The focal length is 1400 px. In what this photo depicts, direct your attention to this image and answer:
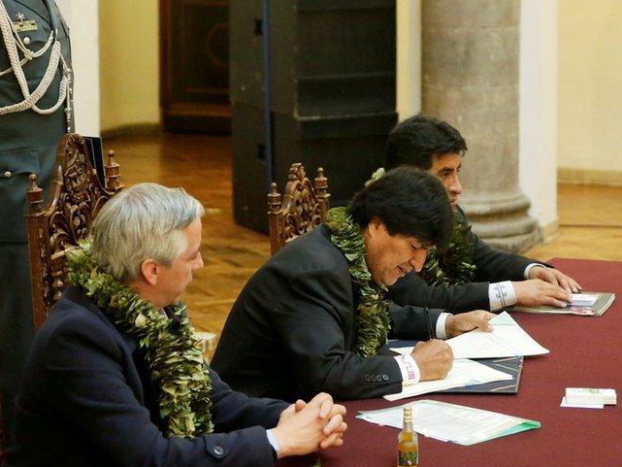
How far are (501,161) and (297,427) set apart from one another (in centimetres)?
507

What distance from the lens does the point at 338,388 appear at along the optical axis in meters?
2.95

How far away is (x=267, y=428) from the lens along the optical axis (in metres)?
2.80

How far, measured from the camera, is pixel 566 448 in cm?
264

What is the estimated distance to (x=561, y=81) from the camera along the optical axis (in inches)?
393

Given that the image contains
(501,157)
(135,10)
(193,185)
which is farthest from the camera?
(135,10)

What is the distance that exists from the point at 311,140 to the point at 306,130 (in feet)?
0.26

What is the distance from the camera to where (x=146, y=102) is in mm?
12391

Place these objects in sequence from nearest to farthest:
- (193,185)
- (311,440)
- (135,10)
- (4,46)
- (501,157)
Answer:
1. (311,440)
2. (4,46)
3. (501,157)
4. (193,185)
5. (135,10)

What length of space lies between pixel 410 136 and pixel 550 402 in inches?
54.8

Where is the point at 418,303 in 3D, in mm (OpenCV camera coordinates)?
(304, 197, 3927)

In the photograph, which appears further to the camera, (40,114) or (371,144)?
(371,144)

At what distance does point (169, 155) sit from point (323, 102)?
11.0 feet

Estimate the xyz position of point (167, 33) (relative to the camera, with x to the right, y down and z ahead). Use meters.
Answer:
(-1.25, -1.74, 12.18)

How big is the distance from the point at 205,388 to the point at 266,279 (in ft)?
1.77

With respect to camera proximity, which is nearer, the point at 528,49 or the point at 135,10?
the point at 528,49

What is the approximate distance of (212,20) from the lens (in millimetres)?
12054

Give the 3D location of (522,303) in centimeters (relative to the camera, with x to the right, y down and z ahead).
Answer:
(58, 19, 382)

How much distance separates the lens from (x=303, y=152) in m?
7.80

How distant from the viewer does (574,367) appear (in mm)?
3203

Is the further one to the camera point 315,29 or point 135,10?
point 135,10

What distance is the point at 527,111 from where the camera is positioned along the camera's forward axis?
25.1ft

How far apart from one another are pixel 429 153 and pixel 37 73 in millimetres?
1157
